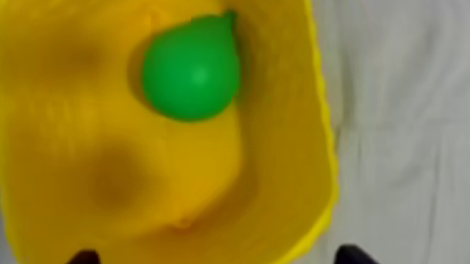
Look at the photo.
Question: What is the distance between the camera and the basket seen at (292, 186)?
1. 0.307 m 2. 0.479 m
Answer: 1.

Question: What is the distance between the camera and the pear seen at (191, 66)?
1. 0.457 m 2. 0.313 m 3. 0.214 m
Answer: 2.

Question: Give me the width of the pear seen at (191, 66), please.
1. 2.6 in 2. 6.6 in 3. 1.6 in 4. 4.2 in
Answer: 1.

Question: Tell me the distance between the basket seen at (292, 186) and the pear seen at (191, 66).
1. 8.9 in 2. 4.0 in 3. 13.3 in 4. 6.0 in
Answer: 2.

